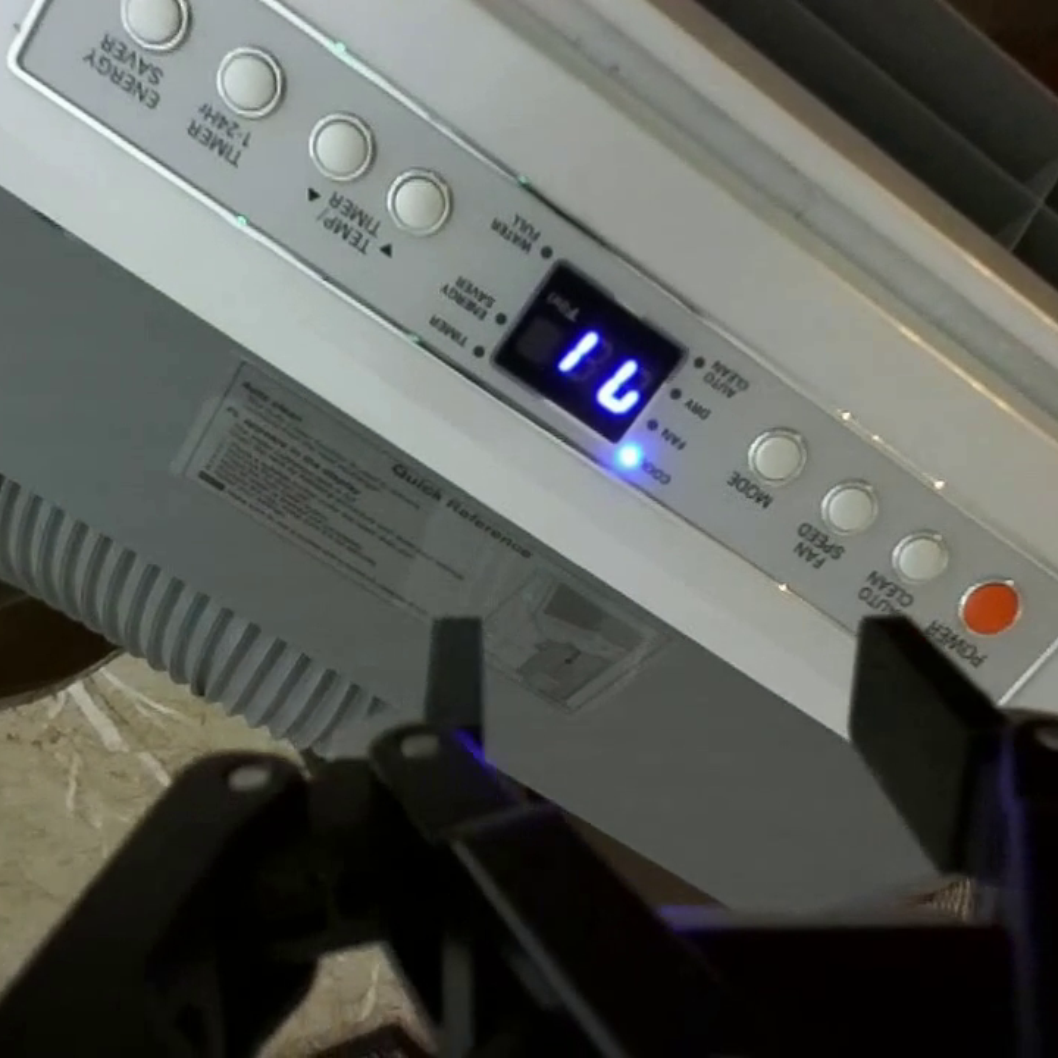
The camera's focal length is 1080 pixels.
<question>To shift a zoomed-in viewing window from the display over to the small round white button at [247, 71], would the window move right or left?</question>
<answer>left</answer>
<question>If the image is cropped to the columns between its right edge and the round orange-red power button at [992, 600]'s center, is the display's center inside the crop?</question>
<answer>no</answer>
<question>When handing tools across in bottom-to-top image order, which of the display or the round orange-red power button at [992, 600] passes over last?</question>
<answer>the display</answer>
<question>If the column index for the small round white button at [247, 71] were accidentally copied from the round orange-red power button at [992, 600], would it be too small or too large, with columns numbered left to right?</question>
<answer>too large</answer>
